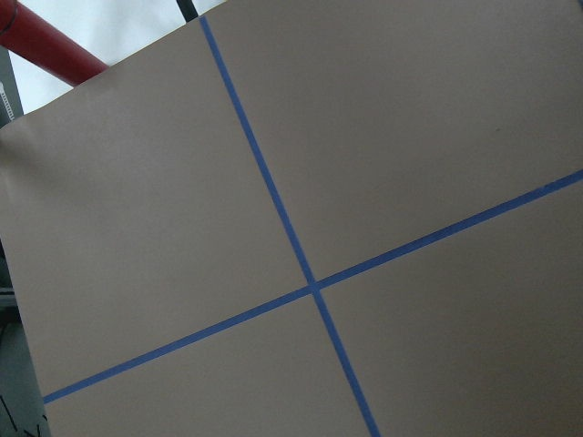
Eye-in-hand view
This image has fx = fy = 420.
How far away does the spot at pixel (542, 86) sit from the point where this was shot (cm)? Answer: roughly 45.9 cm
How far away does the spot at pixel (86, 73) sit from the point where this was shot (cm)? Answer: roughly 66.4 cm
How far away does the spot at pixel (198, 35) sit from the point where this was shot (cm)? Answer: roughly 57.9 cm
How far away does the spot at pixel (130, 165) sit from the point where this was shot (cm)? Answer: roughly 57.8 cm
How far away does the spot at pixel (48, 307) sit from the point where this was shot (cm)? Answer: roughly 58.0 cm
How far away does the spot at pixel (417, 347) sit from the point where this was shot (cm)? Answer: roughly 45.5 cm
